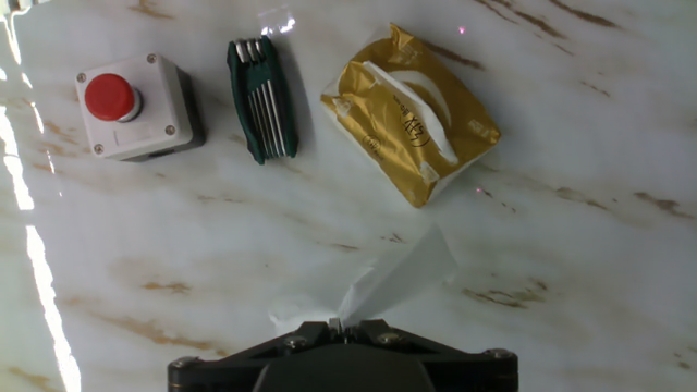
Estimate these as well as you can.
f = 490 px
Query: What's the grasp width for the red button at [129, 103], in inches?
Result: 1.4
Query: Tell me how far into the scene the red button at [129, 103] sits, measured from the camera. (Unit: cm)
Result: 35.8
